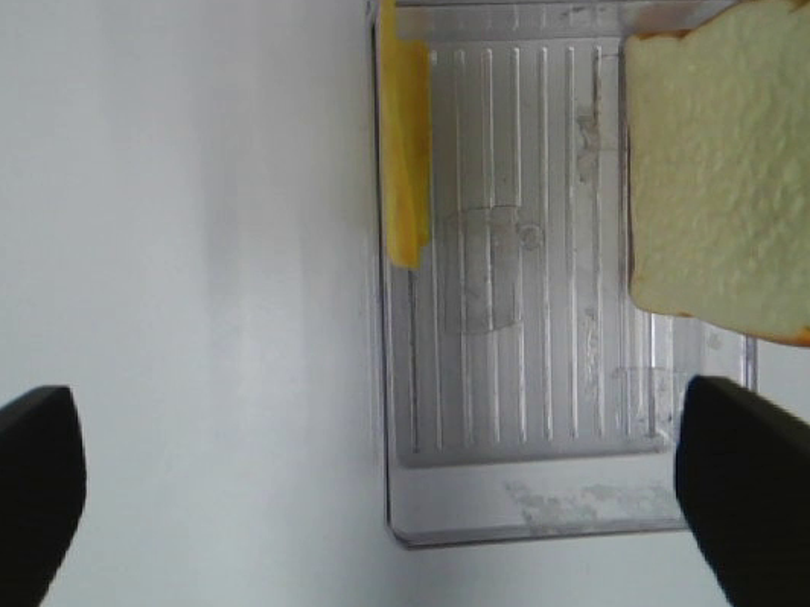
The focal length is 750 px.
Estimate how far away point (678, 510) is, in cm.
32.0
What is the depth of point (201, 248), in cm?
29.8
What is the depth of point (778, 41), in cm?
21.5
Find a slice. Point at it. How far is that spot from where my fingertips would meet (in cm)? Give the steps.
Where the fingertips would meet: at (380, 434), depth ≈ 12.1 cm
Slice: at (751, 104), depth ≈ 22.7 cm
Ahead = object depth − fingertip depth = 22.7 − 12.1 = 10.6 cm
Right of the fingertips ≈ 11.1 cm
Down from the fingertips ≈ -7.2 cm
Straight-line distance = √(ahead² + right² + down²) = √(10.6² + 11.1² + (-7.2)²) = 17.0 cm
